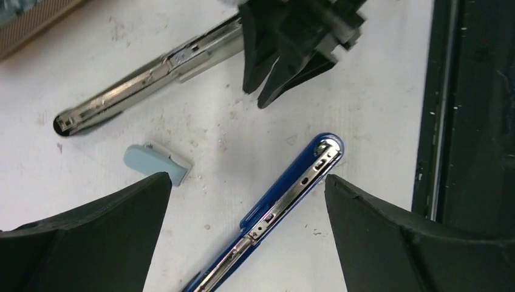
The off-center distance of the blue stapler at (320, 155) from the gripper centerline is 7.3 cm to the right.
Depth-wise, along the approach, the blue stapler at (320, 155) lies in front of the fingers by 9.1 cm.
